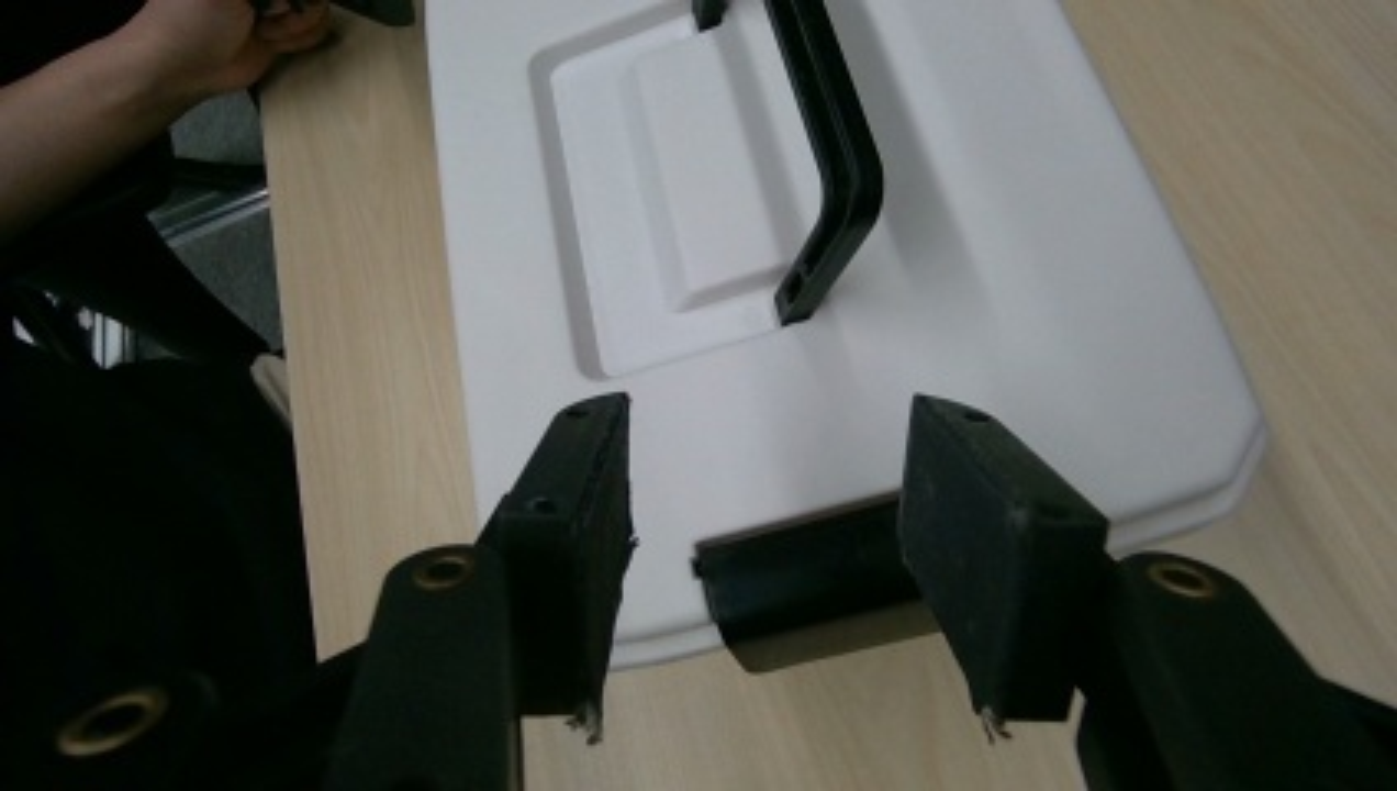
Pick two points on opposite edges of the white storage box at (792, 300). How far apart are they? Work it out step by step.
True span ≈ 17.2 cm
Edge pixels: (460, 341), (1186, 252)
Apparent span = sqrt((1186 - 460)^2 + (341 - 252)^2) = 731 px
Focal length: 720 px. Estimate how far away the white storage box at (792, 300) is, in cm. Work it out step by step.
Distance from the camera = focal length * true span / apparent span = 720 * 17.2 / 731 = 16.9 cm
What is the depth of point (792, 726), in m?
0.278
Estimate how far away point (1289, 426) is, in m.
0.271
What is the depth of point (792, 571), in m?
0.153
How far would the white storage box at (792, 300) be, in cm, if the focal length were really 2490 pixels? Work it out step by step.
Distance from the camera = focal length * true span / apparent span = 2490 * 17.2 / 731 = 58.6 cm
